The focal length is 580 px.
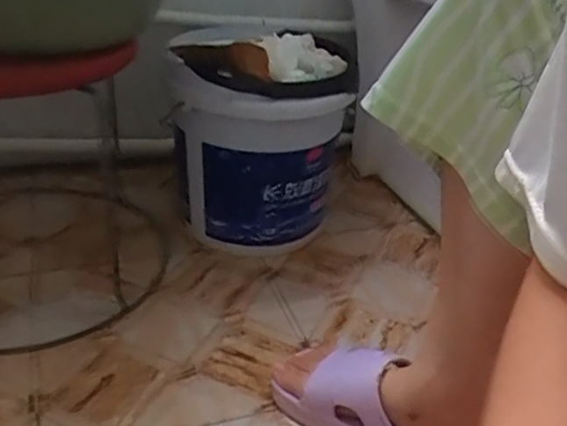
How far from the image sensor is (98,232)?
0.859 metres

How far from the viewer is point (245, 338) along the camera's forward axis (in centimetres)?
69.1

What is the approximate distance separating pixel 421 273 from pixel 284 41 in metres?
0.369

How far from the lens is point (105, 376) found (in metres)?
0.631

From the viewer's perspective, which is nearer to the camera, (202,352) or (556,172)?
(556,172)

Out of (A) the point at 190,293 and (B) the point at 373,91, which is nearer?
(B) the point at 373,91

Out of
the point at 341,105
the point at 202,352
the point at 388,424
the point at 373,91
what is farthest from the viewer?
the point at 341,105

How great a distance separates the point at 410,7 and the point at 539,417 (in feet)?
2.394

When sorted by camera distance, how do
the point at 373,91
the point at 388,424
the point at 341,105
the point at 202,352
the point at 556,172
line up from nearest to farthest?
the point at 556,172 < the point at 373,91 < the point at 388,424 < the point at 202,352 < the point at 341,105

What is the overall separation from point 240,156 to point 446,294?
1.152 feet

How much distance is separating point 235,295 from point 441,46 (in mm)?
453

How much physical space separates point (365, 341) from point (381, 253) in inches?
7.57

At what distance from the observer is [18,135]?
0.920 m

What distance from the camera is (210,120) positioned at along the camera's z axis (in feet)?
2.348

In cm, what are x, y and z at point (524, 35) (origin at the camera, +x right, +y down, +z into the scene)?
(15.0, -11.0, 36.2)

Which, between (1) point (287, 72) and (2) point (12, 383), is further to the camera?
(1) point (287, 72)

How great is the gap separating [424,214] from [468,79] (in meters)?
0.574

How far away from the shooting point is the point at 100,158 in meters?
0.978

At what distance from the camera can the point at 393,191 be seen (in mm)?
1004

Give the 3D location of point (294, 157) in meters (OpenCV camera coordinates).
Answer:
(0.015, -0.071, 0.751)

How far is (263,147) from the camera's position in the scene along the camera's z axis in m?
0.732

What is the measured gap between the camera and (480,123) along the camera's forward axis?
1.310ft

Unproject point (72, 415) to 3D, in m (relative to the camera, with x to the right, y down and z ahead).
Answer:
(-0.210, 0.202, 0.579)
